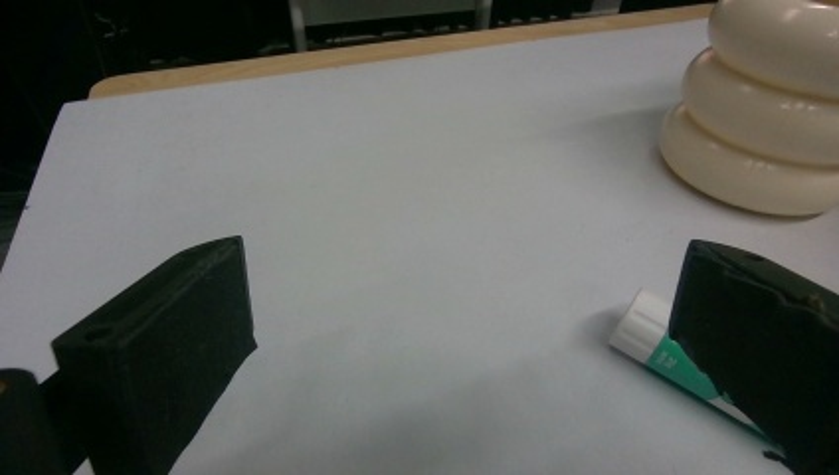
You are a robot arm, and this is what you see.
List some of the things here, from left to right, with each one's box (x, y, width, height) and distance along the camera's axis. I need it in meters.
- white green tube: [609, 289, 151, 144], 0.153 m
- cream ringed vase: [659, 0, 180, 216], 0.209 m

